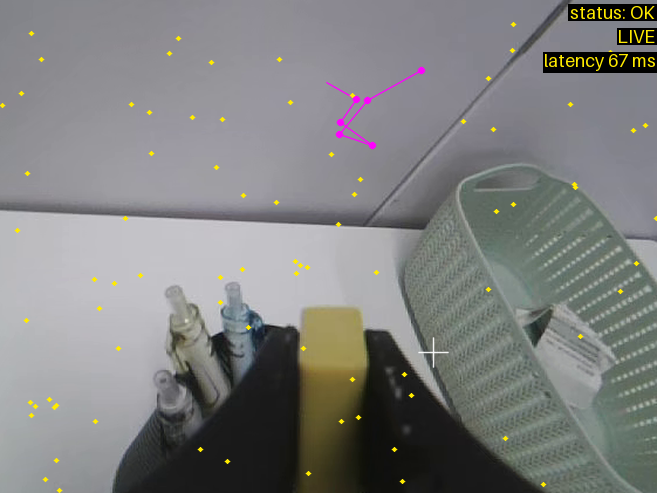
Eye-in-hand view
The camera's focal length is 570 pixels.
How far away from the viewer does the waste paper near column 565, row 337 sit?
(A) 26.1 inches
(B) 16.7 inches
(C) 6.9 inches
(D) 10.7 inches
B
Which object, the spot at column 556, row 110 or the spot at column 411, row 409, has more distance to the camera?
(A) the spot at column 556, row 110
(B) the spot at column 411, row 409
A
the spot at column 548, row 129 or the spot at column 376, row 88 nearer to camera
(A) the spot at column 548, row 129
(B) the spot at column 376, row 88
B
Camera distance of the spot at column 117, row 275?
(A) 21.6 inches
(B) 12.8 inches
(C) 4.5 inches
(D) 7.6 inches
B
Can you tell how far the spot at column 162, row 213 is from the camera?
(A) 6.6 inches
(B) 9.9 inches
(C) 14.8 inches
C
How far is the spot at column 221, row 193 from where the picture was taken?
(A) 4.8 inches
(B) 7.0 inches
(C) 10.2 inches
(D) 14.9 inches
D
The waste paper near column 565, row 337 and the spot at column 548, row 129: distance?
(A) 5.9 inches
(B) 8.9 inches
A
